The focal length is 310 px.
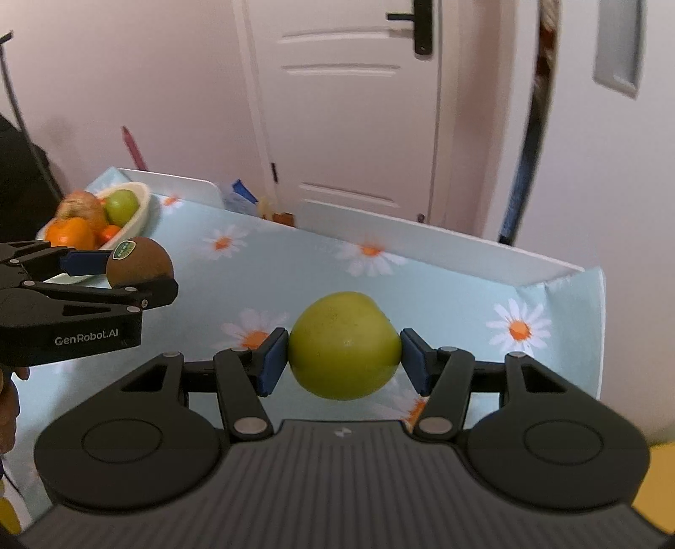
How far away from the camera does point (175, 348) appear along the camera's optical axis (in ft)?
0.724

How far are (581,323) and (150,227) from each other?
0.452m

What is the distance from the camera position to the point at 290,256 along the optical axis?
0.940 feet

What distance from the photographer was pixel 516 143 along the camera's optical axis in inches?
9.03

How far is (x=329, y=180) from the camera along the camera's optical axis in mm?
1372

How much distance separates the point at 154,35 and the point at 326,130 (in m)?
0.785

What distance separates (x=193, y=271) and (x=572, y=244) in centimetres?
38.3

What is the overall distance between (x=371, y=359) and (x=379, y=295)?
0.132 meters

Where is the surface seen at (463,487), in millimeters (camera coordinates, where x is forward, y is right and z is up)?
(39, 20, -37)

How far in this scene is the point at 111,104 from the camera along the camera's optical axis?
2.254 feet

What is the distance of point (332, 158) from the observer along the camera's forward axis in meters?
1.284

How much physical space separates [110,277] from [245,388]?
169mm

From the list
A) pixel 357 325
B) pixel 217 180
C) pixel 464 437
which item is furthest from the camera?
pixel 217 180

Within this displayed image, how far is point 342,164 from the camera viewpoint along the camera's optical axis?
4.208 ft

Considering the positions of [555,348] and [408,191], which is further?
[408,191]

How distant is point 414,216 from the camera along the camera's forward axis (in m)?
1.299

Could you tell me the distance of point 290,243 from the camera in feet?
0.981

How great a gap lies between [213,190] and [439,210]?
41.14 inches

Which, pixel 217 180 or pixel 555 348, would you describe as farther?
pixel 217 180

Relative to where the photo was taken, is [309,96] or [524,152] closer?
[524,152]

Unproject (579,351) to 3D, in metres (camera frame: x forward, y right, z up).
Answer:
(0.154, 0.154, -0.058)

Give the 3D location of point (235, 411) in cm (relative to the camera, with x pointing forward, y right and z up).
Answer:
(6.2, -2.3, -3.4)

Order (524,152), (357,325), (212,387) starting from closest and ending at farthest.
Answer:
1. (212,387)
2. (357,325)
3. (524,152)
